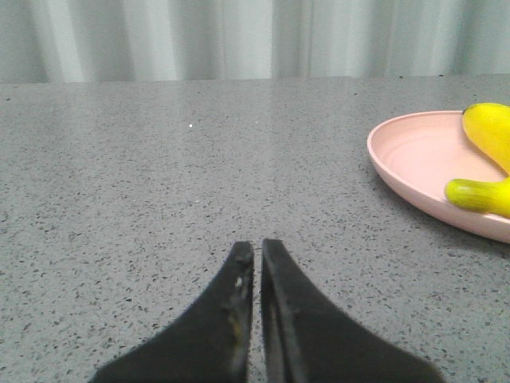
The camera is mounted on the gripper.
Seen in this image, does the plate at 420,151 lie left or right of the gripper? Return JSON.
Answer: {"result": "right"}
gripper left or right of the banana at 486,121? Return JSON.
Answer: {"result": "left"}
